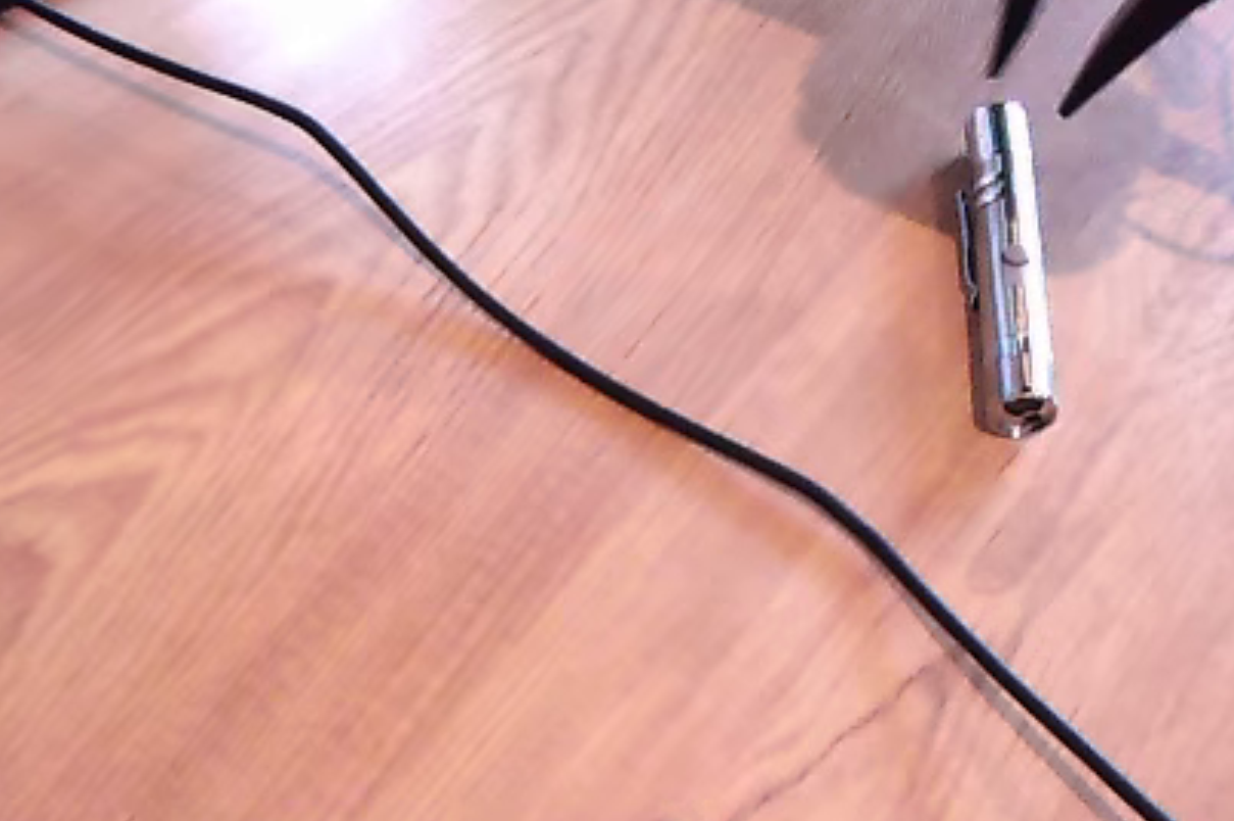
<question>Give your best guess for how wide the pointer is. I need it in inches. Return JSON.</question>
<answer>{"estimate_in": 0.9}</answer>
